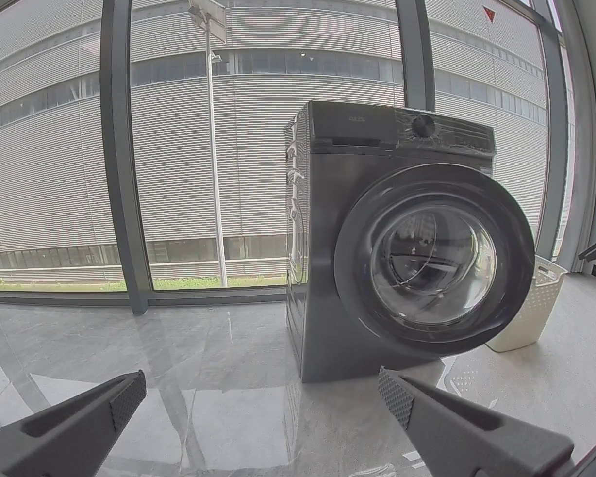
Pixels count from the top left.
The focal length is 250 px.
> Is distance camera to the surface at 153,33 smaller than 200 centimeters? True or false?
true
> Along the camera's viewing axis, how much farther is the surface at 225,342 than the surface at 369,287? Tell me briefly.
31.5 centimeters behind.
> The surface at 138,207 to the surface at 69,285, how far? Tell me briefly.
roughly 73.0 centimeters
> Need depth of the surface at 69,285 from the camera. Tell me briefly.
113.6 centimeters from the camera.
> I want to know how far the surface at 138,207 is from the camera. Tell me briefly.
111.4 centimeters or so.
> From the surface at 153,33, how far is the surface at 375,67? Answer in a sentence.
It's about 112.8 centimeters.
